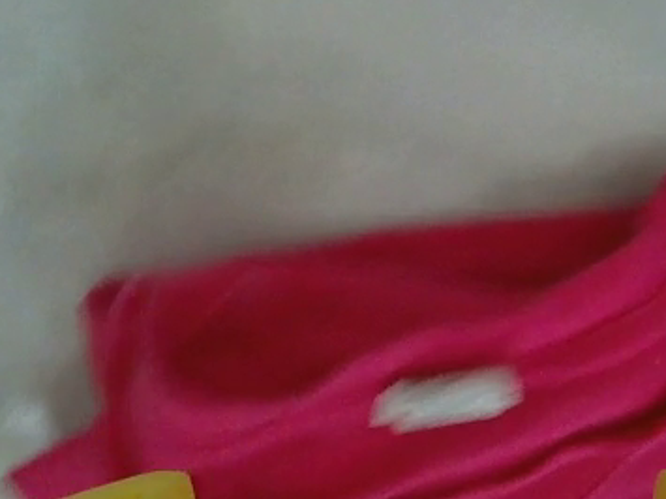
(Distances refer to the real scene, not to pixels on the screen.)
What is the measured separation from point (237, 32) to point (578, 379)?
122 mm

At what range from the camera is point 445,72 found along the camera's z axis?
0.174 m

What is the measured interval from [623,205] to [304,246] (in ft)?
0.295

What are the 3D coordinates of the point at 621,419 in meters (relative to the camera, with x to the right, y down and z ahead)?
(0.081, 0.047, 0.199)

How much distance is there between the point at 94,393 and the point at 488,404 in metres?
0.094

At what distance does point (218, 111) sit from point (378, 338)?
0.064 meters

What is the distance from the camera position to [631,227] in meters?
0.191

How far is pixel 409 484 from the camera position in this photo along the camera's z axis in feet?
0.601

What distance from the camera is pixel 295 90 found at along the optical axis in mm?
168

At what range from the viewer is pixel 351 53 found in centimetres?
16.8

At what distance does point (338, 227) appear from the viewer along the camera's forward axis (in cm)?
18.2

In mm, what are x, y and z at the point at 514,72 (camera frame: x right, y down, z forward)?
(45, -44, 178)

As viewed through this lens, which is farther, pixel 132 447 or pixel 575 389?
pixel 575 389

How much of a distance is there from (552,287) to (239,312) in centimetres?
7.8

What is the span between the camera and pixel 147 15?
15.7 cm

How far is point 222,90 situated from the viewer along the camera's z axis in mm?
165

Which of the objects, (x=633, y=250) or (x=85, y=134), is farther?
(x=633, y=250)

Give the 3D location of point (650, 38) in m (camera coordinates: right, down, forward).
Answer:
(0.083, -0.055, 0.183)

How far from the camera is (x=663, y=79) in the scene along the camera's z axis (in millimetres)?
188

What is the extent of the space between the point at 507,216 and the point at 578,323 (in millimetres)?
33

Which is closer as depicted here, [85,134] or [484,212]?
[85,134]
